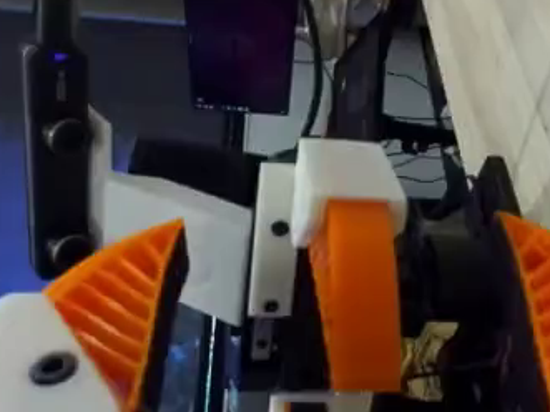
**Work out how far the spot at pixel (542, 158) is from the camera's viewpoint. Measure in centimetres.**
Depth: 40cm.

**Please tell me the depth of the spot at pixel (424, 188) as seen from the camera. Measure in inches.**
100in.

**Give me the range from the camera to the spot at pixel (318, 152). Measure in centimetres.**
Its depth is about 23cm.

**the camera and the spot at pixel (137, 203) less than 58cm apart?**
Yes.

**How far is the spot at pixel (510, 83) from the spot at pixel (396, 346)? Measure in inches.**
roughly 14in

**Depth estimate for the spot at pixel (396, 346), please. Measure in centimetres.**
It's roughly 17cm from the lens.

